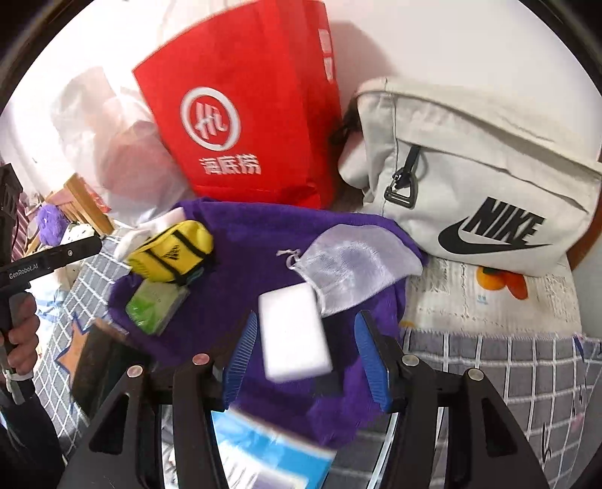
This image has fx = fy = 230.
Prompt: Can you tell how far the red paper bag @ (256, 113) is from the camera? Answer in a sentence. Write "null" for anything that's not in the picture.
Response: It's 19.3 centimetres away.

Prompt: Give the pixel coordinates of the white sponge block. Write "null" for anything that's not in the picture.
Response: (294, 335)

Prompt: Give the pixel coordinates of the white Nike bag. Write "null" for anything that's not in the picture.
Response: (470, 188)

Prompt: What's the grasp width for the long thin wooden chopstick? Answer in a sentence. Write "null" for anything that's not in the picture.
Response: null

